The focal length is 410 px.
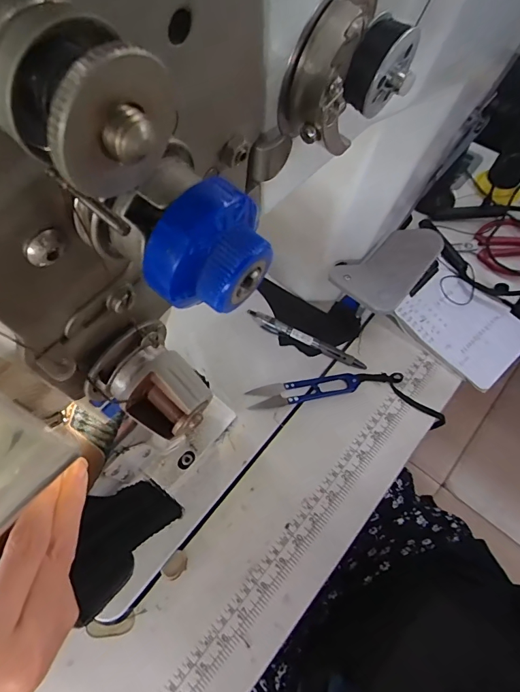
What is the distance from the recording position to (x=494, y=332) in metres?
0.472

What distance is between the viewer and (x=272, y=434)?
1.404 ft

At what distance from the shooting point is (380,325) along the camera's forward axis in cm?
48.3

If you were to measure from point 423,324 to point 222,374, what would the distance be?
0.237 m

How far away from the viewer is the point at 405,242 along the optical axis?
0.394m

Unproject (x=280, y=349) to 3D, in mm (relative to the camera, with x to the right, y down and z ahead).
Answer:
(23, 4, 463)

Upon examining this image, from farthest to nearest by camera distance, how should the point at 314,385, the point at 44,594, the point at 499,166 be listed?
1. the point at 499,166
2. the point at 314,385
3. the point at 44,594

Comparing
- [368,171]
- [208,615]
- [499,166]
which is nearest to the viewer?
[368,171]

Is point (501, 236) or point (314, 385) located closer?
point (314, 385)

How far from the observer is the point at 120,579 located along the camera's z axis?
28.2cm

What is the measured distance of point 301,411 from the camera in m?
0.431

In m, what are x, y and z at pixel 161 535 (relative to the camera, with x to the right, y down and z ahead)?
(-0.092, 0.177, 0.384)

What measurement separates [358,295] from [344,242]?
0.169ft

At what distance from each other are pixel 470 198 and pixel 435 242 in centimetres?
29.1

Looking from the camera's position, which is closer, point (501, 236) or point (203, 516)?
point (203, 516)

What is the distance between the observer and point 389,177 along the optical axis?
286 millimetres

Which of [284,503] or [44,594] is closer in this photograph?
[44,594]

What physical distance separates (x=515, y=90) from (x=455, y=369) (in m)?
0.370

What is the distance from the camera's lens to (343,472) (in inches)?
16.10

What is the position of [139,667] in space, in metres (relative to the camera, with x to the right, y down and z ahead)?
(-0.101, 0.270, 0.345)

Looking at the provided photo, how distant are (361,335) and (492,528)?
3.638ft

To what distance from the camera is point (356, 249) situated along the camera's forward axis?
38.6 centimetres

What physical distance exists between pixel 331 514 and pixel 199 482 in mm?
131
